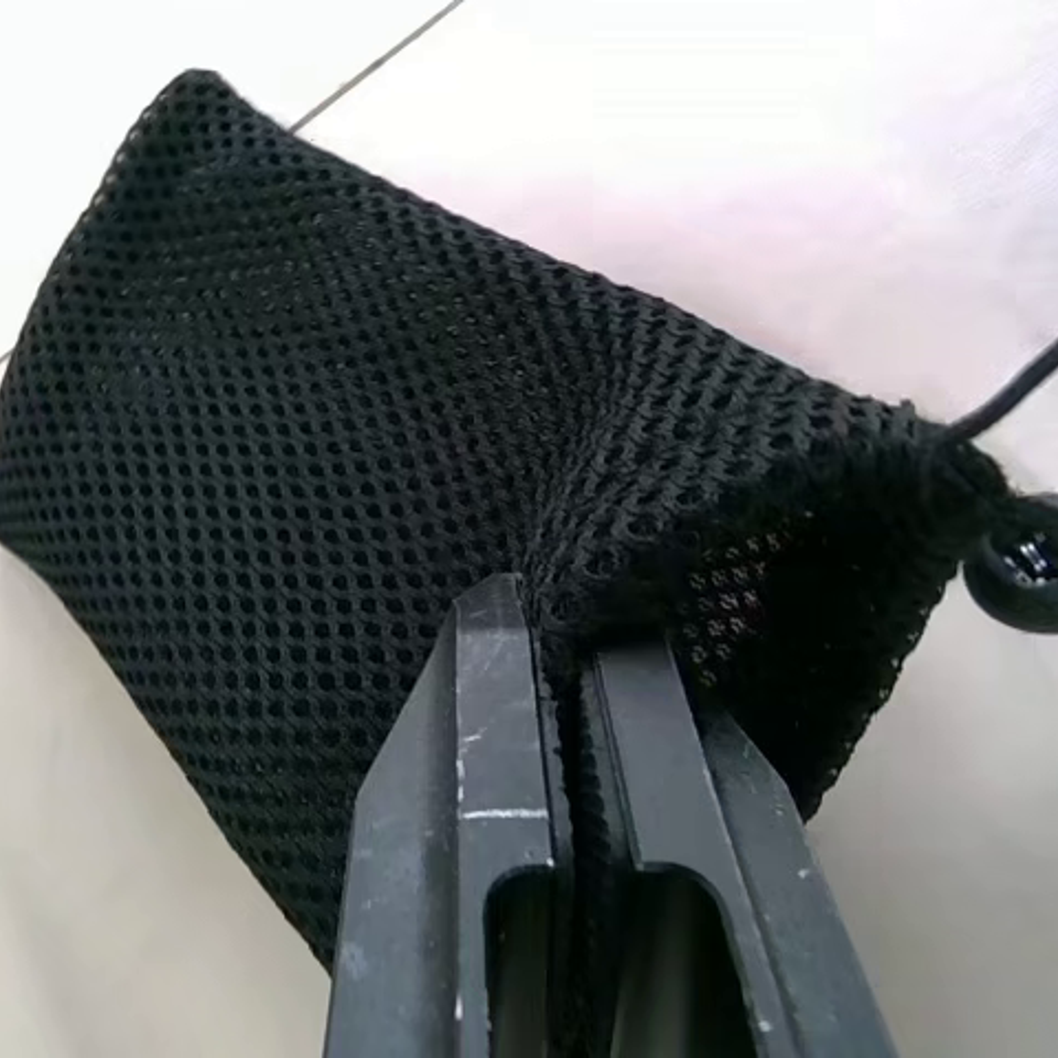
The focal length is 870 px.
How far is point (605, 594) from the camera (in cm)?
7.2
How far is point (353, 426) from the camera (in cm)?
12.9
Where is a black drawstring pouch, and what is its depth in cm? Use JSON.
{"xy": [303, 406], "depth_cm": 13.3}
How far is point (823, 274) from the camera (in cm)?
12.7
